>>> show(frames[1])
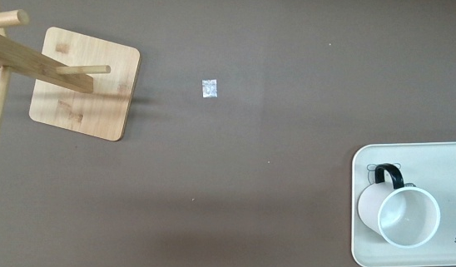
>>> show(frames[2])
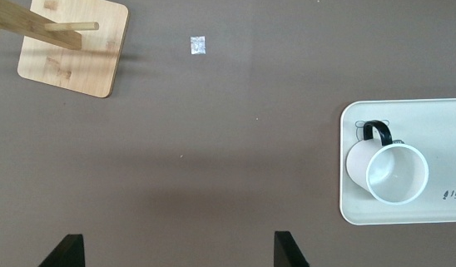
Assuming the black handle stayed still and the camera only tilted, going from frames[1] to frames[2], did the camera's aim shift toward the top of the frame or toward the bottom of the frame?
toward the bottom of the frame
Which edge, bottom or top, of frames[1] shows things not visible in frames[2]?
top
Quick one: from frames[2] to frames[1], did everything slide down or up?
down
